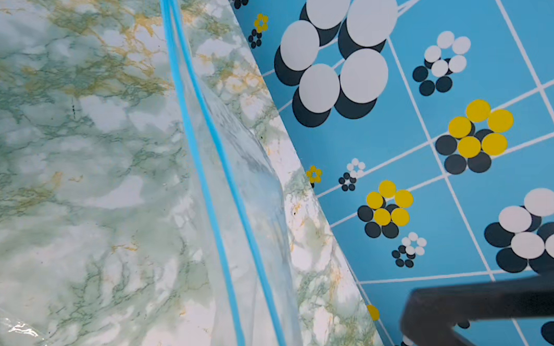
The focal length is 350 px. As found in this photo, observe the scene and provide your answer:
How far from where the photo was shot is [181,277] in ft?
1.18

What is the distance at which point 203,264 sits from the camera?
38.7 centimetres

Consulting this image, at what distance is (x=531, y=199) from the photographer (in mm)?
498

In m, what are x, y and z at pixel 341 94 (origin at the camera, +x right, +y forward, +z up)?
(0.103, 0.610, 0.122)

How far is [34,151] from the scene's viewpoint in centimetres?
29.4

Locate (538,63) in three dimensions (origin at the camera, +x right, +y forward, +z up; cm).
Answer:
(31.1, 46.9, 12.1)

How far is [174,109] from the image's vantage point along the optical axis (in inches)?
17.34

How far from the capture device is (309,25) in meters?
0.62

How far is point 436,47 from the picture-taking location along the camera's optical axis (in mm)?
524

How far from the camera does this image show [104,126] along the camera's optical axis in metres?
0.36

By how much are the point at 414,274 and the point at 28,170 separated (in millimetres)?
564

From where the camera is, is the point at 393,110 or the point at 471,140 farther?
the point at 393,110

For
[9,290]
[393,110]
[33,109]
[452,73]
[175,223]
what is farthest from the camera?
[393,110]

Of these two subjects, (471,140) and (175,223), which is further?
(471,140)

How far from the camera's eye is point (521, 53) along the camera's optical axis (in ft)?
1.56

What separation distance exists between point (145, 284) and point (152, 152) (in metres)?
0.14

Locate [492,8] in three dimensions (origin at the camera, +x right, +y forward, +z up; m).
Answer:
(0.265, 0.484, 0.191)

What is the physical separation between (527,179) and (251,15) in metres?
0.50

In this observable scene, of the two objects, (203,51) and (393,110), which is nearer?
(203,51)

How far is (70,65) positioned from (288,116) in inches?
15.64

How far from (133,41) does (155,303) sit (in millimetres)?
299

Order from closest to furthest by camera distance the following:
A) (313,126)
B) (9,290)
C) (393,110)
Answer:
(9,290), (393,110), (313,126)

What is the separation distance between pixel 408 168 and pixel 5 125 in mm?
527
